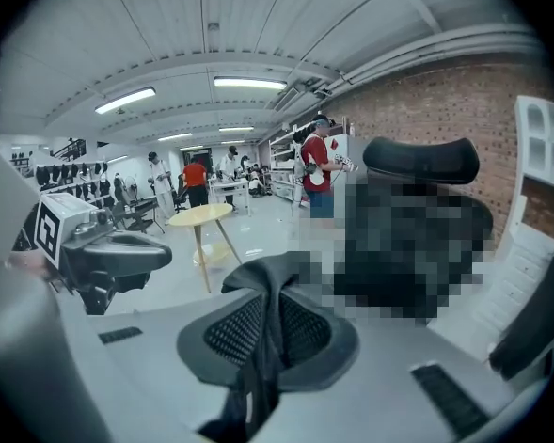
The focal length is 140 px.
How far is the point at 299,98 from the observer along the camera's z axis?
2499 millimetres

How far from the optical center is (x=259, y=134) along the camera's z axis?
5.049 meters

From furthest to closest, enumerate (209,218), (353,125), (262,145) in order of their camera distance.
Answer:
(262,145), (353,125), (209,218)

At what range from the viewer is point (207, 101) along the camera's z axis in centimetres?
263.8

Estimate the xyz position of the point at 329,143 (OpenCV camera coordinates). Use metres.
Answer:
(0.880, -1.282, 2.094)

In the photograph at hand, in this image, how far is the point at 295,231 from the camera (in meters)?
2.306

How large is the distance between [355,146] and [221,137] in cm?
513.0

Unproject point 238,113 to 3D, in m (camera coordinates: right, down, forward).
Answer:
(-1.166, -3.340, 3.629)

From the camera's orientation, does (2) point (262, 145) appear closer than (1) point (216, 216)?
No

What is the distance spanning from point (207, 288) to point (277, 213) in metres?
2.257

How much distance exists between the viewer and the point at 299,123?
3662mm

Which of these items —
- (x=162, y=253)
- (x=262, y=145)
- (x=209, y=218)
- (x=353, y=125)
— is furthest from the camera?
(x=262, y=145)

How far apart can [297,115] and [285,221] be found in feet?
10.592

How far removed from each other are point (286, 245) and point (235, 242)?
2.580ft

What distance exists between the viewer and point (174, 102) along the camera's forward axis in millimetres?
2263

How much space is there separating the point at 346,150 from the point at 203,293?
256.0 cm

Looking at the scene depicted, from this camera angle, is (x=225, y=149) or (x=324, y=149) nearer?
(x=324, y=149)

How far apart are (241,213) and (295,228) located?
151.1 centimetres

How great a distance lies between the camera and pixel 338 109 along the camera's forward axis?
233.8cm

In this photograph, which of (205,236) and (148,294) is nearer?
(148,294)

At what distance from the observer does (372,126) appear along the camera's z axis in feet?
5.962

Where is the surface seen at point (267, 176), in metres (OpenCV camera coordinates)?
(-0.351, -1.714, 5.209)

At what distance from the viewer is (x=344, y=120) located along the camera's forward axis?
223.1cm
